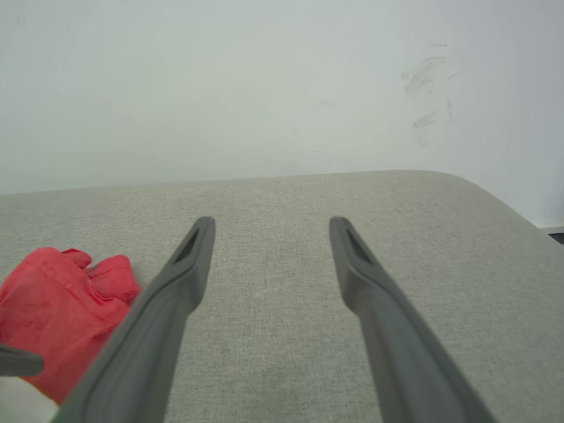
Input: Tell me how far into the scene the point at (205, 225) sits, measured from the camera. Give it in cm.
Output: Roughly 9.8 cm.
Input: Quick one: the wall located at (187, 89) or the point at (239, 259), which is farther out from the camera?
Output: My answer is the wall located at (187, 89).
Input: need distance the point at (426, 285) to the wall located at (187, 89)
Give it in cm.
Output: Around 52.6 cm, point to point.
Input: What's the depth of the point at (139, 224) in this frame, in cm?
Output: The camera is 32.7 cm from the point at (139, 224).
